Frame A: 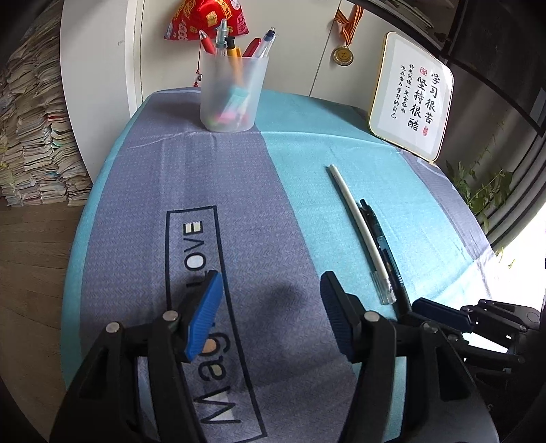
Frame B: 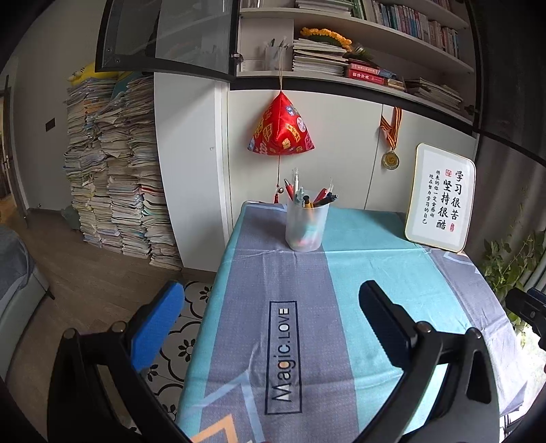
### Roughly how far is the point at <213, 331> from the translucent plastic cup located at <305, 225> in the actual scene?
8.9 in

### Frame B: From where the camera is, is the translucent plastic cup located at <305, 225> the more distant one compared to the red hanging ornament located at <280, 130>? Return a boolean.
false

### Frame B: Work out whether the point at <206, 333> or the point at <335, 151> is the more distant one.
the point at <335, 151>

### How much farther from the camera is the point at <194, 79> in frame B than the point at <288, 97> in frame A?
5.9 in

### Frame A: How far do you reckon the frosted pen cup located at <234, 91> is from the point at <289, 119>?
4.5 in

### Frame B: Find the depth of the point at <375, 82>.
21.0 in

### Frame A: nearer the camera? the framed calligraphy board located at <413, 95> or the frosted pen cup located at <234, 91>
the frosted pen cup

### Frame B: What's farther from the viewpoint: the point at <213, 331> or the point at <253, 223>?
the point at <253, 223>

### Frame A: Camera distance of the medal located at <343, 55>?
17.7 in

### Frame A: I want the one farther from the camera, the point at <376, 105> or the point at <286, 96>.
the point at <286, 96>

